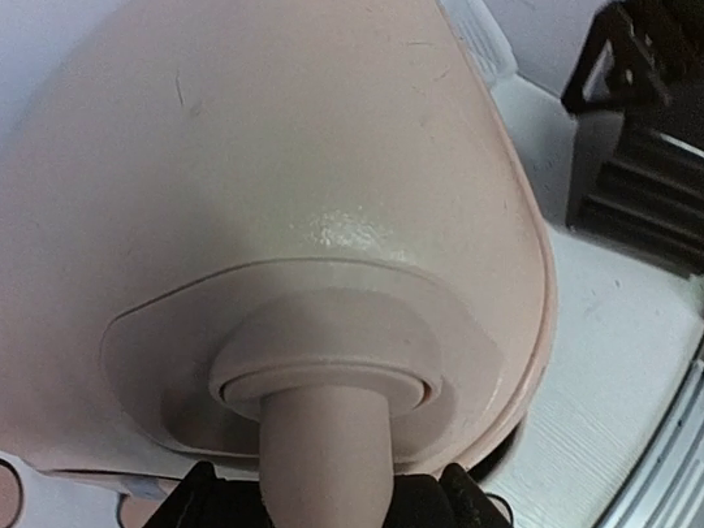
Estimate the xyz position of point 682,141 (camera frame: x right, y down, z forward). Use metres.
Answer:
(0.307, -0.112, 0.323)

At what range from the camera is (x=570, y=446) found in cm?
37.1

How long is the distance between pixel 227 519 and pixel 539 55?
0.715 m

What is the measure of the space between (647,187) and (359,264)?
432 mm

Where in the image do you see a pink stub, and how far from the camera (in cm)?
(327,474), 6.7 cm

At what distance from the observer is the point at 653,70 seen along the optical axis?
0.191 meters

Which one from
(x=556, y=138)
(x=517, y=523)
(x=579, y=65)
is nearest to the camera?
(x=579, y=65)

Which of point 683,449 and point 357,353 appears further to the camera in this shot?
point 683,449

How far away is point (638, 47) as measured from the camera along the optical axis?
0.626ft

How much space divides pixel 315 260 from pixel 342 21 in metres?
0.049

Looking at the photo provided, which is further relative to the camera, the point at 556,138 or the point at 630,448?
the point at 556,138

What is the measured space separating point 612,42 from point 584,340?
31.2 cm

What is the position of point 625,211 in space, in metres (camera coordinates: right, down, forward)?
(0.296, -0.056, 0.419)

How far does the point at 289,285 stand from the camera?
0.080 metres

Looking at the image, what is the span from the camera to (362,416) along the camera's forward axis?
0.238 feet

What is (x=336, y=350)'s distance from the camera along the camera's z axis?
0.071m

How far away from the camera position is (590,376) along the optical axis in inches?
15.77

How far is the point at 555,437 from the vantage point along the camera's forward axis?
37.7cm
